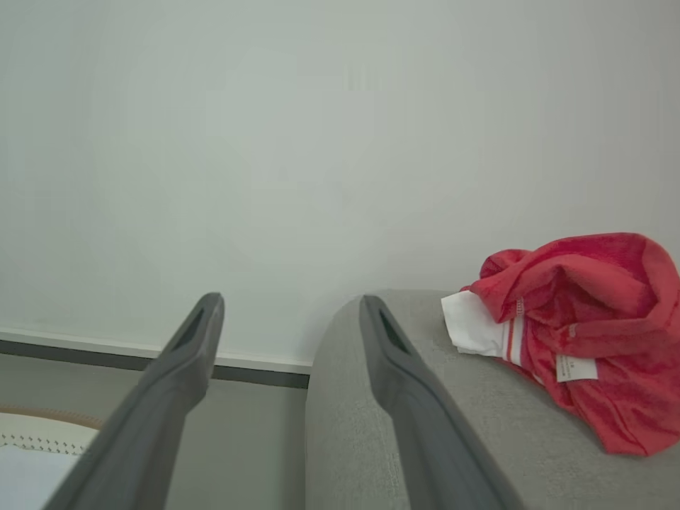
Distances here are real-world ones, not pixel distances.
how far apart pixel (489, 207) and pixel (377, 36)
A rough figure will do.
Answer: 32 cm
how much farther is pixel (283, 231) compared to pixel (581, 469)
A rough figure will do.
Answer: 35 cm
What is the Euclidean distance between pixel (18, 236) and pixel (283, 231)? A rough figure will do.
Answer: 49 cm
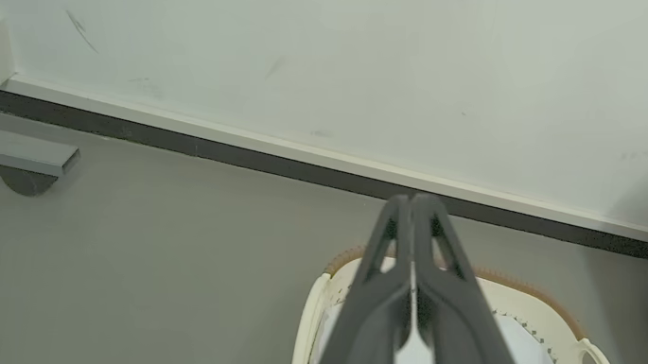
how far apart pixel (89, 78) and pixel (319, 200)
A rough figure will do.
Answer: 38 cm
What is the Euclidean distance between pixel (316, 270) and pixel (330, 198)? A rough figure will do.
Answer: 15 cm
